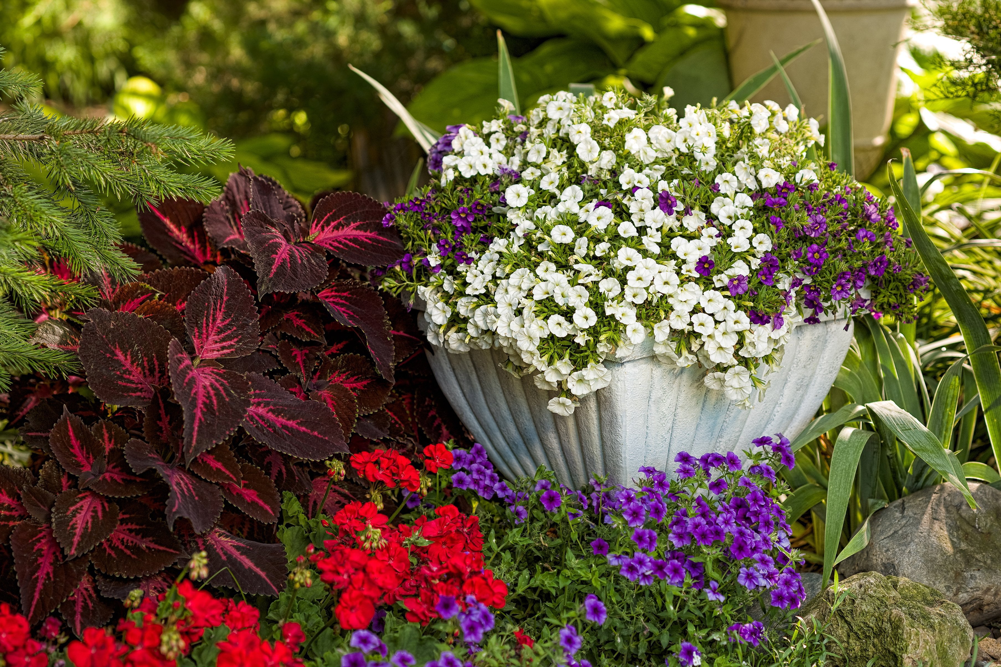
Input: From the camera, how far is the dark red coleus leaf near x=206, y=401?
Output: Close to 103.8 cm.
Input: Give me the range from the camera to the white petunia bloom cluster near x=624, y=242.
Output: Maybe 114.0 cm.
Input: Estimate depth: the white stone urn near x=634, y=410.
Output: Roughly 115.6 cm.
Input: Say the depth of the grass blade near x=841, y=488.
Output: 115.9 cm from the camera.
